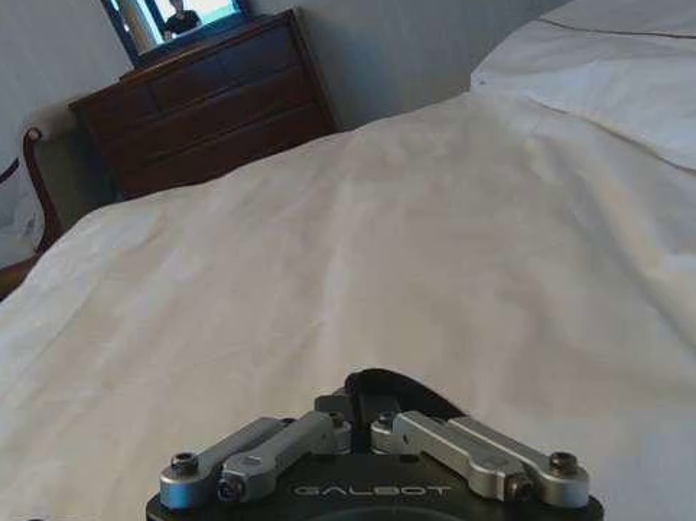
The scene depth at point (318, 58) is 3.0 metres.
Between point (598, 344) and point (312, 25), the one that comes first in depth is point (598, 344).
The actual distance between point (312, 25) and point (218, 319) is close to 2.7 metres.
Point (236, 44) sits 2.5 metres from the camera.
Looking at point (189, 97) and point (218, 319), the one further back is point (189, 97).
The segment joining point (449, 256) and point (598, 344) has a length of 0.2 metres.
Point (189, 97) lies at a distance from point (236, 44) of about 0.3 metres.
The range from the camera to point (449, 256) is 0.6 metres.
